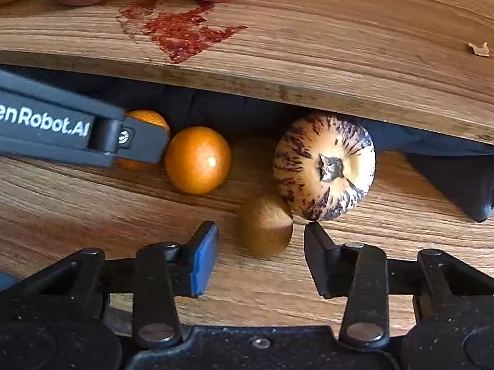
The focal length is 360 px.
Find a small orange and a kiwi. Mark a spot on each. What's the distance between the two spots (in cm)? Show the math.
Small orange: at (198, 157), depth ≈ 16.6 cm
Kiwi: at (263, 221), depth ≈ 15.5 cm
Offset in the image plane ≈ 4.2 cm
Depth offset = 16.6 − 15.5 = 1.1 cm
Distance = √(offset in the image plane² + depth offset²) = √(4.2² + 1.1²) = 4.3 cm
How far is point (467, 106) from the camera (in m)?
0.144
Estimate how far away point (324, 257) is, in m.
0.106
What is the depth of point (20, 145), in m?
0.071
